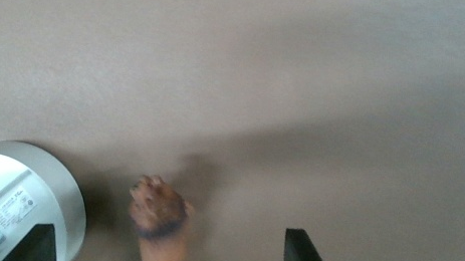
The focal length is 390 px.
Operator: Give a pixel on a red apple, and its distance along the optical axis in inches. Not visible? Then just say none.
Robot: none
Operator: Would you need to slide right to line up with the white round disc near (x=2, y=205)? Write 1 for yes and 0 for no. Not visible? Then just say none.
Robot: 0
